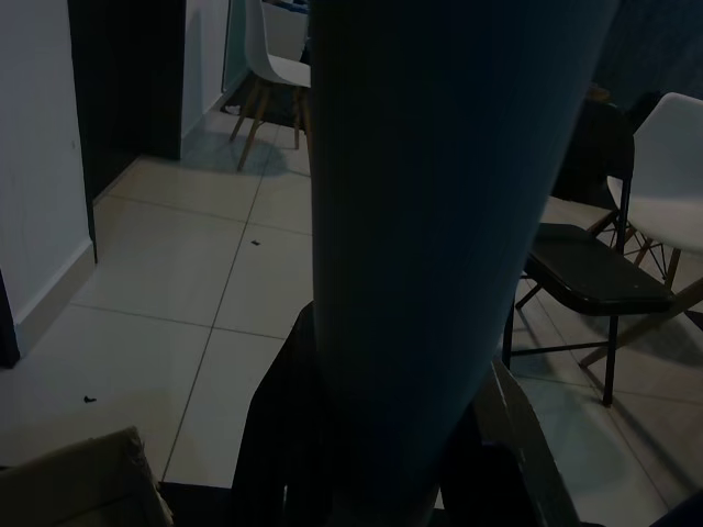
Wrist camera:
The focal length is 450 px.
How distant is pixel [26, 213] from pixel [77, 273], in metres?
Best guess: 0.256 metres.

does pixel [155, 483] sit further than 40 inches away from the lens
no

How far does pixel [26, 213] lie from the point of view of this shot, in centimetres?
I'd estimate 85.7 centimetres.

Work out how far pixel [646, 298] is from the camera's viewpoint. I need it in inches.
It's about 39.8 inches away.

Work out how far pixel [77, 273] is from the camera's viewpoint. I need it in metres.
1.078 metres or so.

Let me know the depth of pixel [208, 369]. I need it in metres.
Maybe 1.000 metres.

